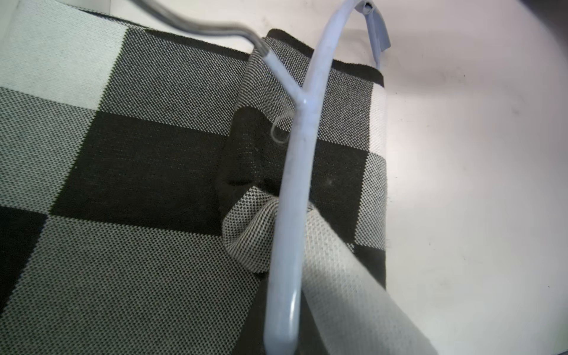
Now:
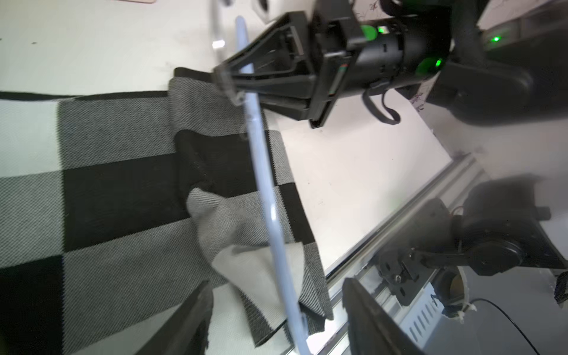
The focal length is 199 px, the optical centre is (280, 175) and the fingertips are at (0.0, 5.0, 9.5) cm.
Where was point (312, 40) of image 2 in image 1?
out of view
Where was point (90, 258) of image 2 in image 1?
[74, 235]
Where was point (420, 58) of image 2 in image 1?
out of view
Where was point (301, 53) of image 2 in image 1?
out of view
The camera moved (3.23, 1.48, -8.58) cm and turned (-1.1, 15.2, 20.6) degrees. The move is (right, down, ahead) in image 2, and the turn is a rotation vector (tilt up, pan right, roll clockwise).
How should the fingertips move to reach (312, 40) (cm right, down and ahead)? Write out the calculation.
Same point in image 1: out of view, so can't triangulate
Depth ≈ 13.8 cm
Right of the camera ≈ 2.2 cm
Down from the camera ≈ -8.8 cm
Offset = (right, down, depth) - fingertips = (2.2, -8.8, 13.8) - (0.0, 5.0, 9.5) = (2.2, -13.8, 4.3) cm
Would the fingertips close on that exact spot? no
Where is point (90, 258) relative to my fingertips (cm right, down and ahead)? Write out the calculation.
Same point in image 1: (74, 235)
Lens distortion: small
With the camera's turn undone = (74, 235) rotated by (1.1, -15.2, -20.6) degrees = (-20, 360)
Disparity in x = -20 - 90 = -110 px
Pixels from centre = -20 - 280 = -300 px
Depth = (focal length × move right - pixels from centre × move ahead) / disparity = (199 × 3.23 - (-300) × (-8.58)) / (-110) = (642.77 - 2574) / (-110) = -1931.23 / (-110) = 17.6 cm
Right of the camera ≈ -16.8 cm
Down from the camera ≈ 6.9 cm
Offset = (right, down, depth) - fingertips = (-16.8, 6.9, 17.6) - (0.0, 5.0, 9.5) = (-16.8, 1.9, 8.1) cm
Would the fingertips close on that exact spot? no
